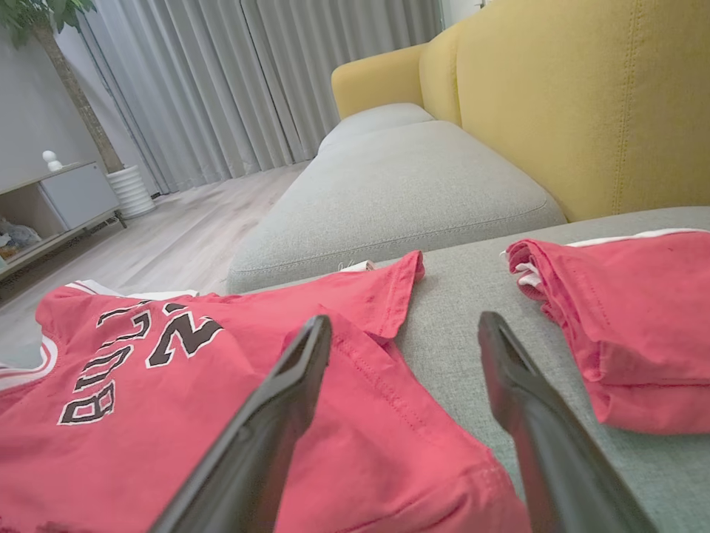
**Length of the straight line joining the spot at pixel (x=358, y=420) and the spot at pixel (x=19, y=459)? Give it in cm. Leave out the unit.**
22.0

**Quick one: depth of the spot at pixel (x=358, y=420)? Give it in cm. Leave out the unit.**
17.6

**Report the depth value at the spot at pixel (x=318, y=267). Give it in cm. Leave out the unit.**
56.2

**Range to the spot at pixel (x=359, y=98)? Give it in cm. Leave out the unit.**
261.1

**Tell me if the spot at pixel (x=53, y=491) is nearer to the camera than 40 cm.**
Yes

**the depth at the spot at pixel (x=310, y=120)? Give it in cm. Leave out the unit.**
347.2

